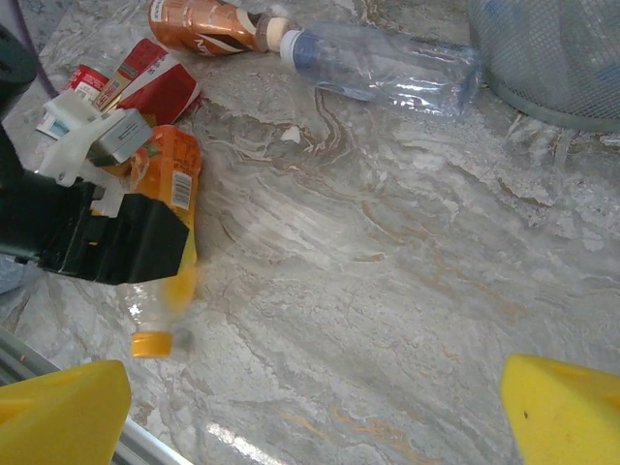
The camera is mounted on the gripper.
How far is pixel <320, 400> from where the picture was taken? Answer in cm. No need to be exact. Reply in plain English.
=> Relative to the camera, pixel <320, 400> sits at a depth of 27 cm.
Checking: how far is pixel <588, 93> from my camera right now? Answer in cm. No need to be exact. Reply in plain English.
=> From where the picture was taken, pixel <588, 93> is about 24 cm away.
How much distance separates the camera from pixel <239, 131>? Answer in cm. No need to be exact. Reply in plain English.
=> From the lens, pixel <239, 131> is about 39 cm away.
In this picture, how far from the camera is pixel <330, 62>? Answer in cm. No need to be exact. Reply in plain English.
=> The range from the camera to pixel <330, 62> is 33 cm.
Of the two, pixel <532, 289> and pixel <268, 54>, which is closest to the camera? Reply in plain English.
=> Of pixel <532, 289> and pixel <268, 54>, the one in front from the camera's view is pixel <532, 289>.
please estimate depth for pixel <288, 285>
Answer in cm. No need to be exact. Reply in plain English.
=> The distance between the lens and pixel <288, 285> is 31 cm.
